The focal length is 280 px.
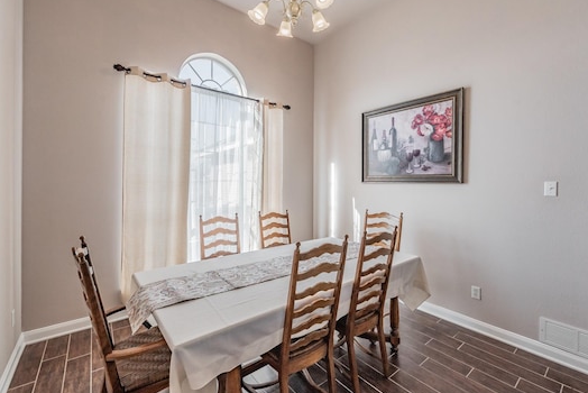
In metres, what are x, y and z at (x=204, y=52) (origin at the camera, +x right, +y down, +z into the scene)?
(-0.99, -1.60, 3.10)

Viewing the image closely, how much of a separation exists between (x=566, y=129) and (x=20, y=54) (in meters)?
4.11

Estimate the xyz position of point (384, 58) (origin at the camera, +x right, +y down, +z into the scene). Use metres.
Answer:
(1.03, -1.58, 3.23)

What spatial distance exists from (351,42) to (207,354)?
3.72 m

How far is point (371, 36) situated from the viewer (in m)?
3.35

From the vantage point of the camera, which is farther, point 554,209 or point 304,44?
point 304,44

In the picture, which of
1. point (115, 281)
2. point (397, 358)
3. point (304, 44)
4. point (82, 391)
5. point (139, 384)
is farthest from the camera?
point (304, 44)

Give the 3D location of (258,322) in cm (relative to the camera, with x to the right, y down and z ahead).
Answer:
(-17, 58, 133)

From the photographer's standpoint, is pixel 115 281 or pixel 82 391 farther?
pixel 115 281

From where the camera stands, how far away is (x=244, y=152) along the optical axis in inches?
135

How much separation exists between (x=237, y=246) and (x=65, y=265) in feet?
4.69

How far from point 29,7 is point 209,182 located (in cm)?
200

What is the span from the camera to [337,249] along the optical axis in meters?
1.40

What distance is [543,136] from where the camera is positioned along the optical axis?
2.19 metres

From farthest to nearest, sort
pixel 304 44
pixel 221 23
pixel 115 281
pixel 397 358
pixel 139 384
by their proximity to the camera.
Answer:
pixel 304 44 > pixel 221 23 > pixel 115 281 > pixel 397 358 > pixel 139 384

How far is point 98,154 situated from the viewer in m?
2.51

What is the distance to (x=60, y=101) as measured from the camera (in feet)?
7.61

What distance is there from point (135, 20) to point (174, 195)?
1.71 m

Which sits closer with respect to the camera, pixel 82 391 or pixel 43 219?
pixel 82 391

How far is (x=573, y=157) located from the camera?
2.06m

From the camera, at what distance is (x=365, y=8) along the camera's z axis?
329 cm

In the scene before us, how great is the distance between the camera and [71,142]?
2.38 m

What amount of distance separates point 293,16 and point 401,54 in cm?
168
